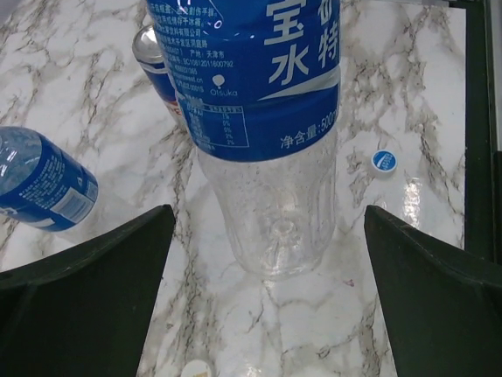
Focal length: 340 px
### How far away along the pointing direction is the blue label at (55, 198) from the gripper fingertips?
Approx. 6.5 centimetres.

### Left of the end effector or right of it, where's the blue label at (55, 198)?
Confirmed: left.

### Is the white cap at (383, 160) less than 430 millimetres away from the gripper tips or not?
Yes

